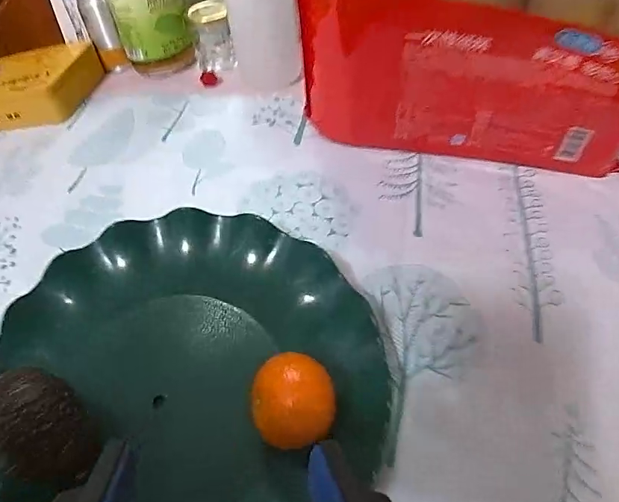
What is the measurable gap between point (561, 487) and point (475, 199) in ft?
0.677

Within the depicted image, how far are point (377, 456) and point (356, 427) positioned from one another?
0.79 inches

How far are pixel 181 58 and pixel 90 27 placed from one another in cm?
11.2

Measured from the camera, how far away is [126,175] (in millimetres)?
350

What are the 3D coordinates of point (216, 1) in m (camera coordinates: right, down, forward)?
(-0.082, -0.263, 0.416)

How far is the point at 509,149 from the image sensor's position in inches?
13.25

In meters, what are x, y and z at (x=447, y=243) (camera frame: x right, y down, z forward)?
(0.094, -0.007, 0.302)

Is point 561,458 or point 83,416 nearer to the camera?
point 83,416

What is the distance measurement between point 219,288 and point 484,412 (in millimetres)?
173

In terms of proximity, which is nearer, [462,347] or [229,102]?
[462,347]

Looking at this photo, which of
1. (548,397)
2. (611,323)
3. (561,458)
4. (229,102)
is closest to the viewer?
(561,458)

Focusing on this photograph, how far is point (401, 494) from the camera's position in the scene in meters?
0.206

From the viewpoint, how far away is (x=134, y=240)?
0.917 ft

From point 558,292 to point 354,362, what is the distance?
160mm

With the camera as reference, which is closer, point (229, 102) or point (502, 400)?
point (502, 400)

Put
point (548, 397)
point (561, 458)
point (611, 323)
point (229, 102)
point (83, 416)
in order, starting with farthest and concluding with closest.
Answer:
point (229, 102) > point (611, 323) > point (548, 397) > point (561, 458) > point (83, 416)

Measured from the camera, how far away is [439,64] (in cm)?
27.5

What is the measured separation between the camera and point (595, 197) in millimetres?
336

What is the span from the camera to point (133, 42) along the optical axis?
0.407 m

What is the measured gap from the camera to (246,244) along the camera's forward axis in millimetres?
278

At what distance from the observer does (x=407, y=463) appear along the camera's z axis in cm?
21.6

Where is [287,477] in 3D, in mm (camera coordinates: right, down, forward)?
(-8, 110, 204)

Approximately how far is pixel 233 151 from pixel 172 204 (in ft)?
0.232
